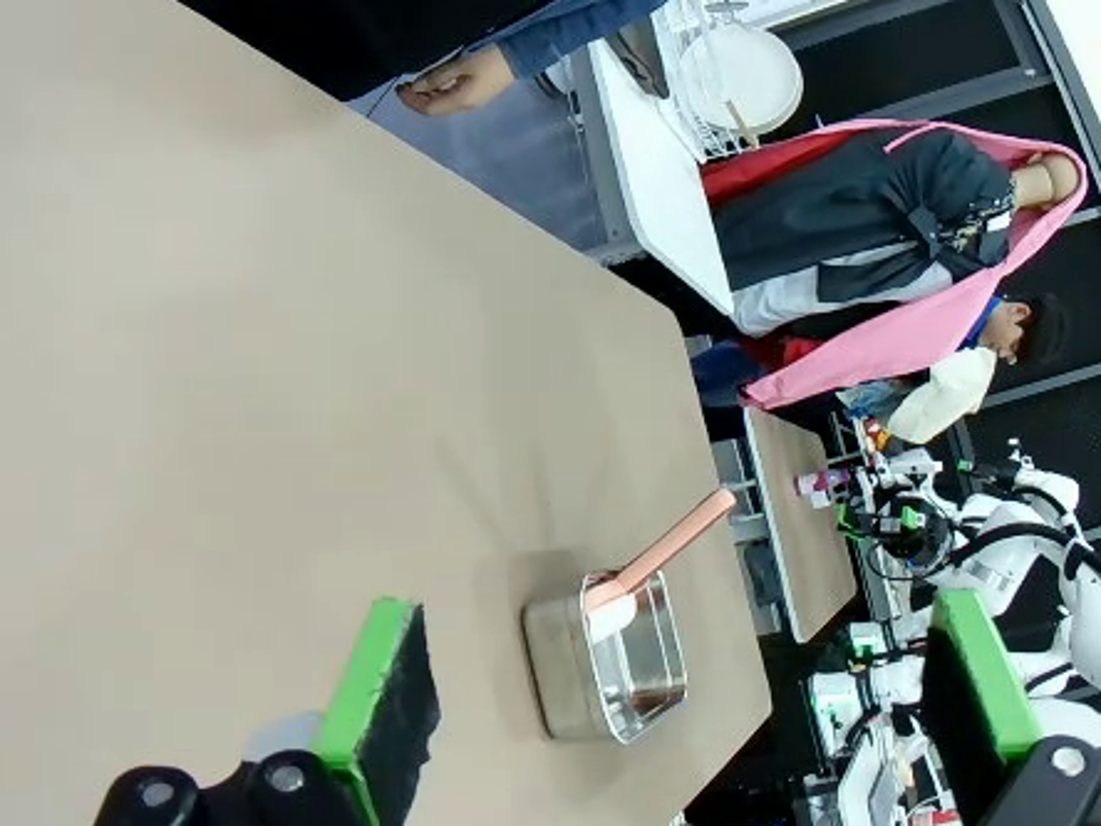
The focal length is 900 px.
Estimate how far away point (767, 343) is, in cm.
230.1
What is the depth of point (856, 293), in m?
2.112
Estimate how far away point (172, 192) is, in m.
0.408
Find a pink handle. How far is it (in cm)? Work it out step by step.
Position in the image: (722, 499)
Edge pixels: (586, 609), (733, 494)
Size in pixels = sqrt((733 - 586)^2 + (609 - 494)^2) = 187 px
Actual size: about 13.6 cm
Depth = focal length * actual size / size in pixels = 900 * 13.6 / 187 = 65.5 cm
